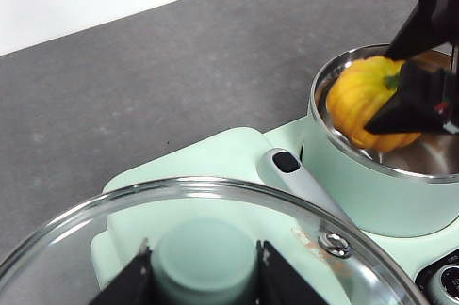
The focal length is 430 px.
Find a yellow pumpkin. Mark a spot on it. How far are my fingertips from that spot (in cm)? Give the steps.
Where the fingertips would meet: pixel (209, 259), depth ~ 12.3 cm
Yellow pumpkin: pixel (365, 86), depth ~ 35.3 cm
Ahead = object depth - fingertip depth = 35.3 - 12.3 = 23.0 cm
Right of the fingertips ~ 13.0 cm
Down from the fingertips ~ -8.8 cm
Straight-line distance = sqrt(ahead**2 + right**2 + down**2) = sqrt(23.0**2 + 13.0**2 + (-8.8)**2) = 27.8 cm
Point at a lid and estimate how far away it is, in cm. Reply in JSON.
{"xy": [57, 271], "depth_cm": 17.0}
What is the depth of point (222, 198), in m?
0.187
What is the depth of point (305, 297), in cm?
8.8
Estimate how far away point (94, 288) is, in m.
0.175
